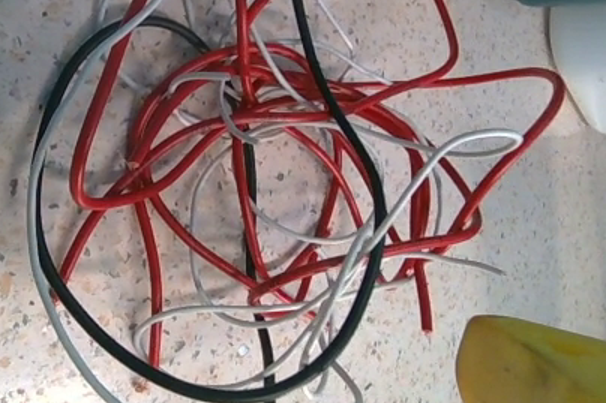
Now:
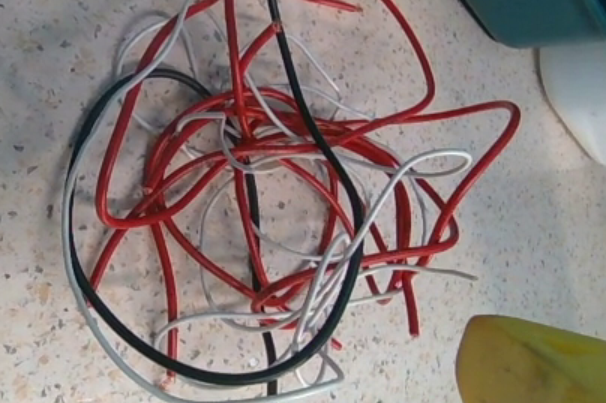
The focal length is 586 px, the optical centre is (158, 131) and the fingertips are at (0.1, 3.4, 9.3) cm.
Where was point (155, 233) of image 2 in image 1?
[139, 211]
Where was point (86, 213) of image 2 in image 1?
[57, 188]
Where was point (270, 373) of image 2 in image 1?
[277, 392]
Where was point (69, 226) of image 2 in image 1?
[37, 205]
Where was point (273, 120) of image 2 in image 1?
[280, 81]
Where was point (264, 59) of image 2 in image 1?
[269, 8]
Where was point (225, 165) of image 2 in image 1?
[222, 132]
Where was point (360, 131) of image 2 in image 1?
[377, 97]
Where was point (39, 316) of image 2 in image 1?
[0, 312]
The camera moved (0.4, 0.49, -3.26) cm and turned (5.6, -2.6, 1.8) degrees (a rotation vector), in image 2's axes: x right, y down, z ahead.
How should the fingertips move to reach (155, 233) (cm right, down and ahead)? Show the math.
Same point in image 1: (139, 211)
Lens distortion: small
With the camera's turn undone = (139, 211) rotated by (-5.6, 2.6, -1.8) degrees = (169, 270)
Shift in y = 270 - 233 = 37 px
Pixels from centre = 270 - 131 = 139 px
Depth = (focal length * move down - pixels from centre * move ahead) / shift = (586 * 0.49 - 139 * (-3.26)) / 37 = (287.14 - (-453.14)) / 37 = 740.28 / 37 = 20.0 cm
Right of the camera = (x - centre x) * depth / focal length = (155 - 158) * 20.0 / 586 = -0.1 cm
Down from the camera = (y - centre y) * depth / focal length = (233 - 131) * 20.0 / 586 = 3.5 cm
Offset = (right, down, depth) - fingertips = (-0.1, 3.5, 20.0) - (0.1, 3.4, 9.3) = (-0.2, 0.1, 10.7) cm
Between the fingers? no
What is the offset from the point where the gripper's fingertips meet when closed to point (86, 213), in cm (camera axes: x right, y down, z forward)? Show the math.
Same point in image 1: (57, 188)
Lens distortion: small
With the camera's turn undone = (57, 188) rotated by (-5.6, 2.6, -1.8) degrees = (86, 249)
Shift in y = 249 - 213 = 36 px
Pixels from centre = 249 - 131 = 118 px
Depth = (focal length * move down - pixels from centre * move ahead) / shift = (586 * 0.49 - 118 * (-3.26)) / 36 = (287.14 - (-384.68)) / 36 = 671.82 / 36 = 18.7 cm
Right of the camera = (x - centre x) * depth / focal length = (86 - 158) * 18.7 / 586 = -2.3 cm
Down from the camera = (y - centre y) * depth / focal length = (213 - 131) * 18.7 / 586 = 2.6 cm
Offset = (right, down, depth) - fingertips = (-2.3, 2.6, 18.7) - (0.1, 3.4, 9.3) = (-2.4, -0.8, 9.4) cm
Between the fingers? no
